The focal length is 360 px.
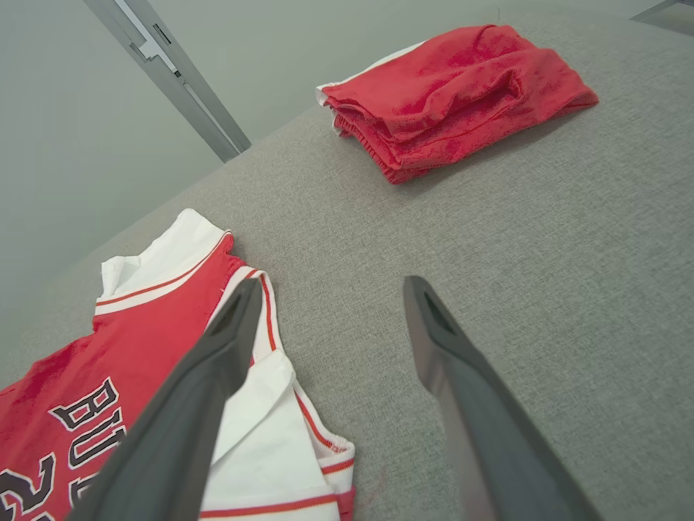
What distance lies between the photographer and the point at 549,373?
180 mm

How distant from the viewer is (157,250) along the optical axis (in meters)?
0.374

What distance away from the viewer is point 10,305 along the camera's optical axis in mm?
815

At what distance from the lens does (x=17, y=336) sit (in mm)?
418

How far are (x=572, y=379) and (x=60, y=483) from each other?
0.348m

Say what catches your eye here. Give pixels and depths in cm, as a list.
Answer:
- garment (95, 391): 27.6 cm

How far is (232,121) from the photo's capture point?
0.705 m

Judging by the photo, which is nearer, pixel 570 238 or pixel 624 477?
pixel 624 477

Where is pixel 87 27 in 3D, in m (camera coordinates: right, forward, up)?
(-0.423, 0.531, 0.381)

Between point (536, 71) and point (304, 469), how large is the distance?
0.277m

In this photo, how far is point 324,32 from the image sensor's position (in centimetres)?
64.4

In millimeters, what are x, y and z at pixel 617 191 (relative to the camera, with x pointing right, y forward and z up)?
(156, 214, 40)

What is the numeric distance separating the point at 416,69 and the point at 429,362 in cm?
30.3

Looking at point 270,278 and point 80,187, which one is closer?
point 270,278

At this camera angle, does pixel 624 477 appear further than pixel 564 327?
No

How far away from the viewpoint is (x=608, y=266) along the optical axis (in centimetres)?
19.4

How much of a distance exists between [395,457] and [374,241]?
0.449ft

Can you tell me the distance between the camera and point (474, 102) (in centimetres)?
25.2
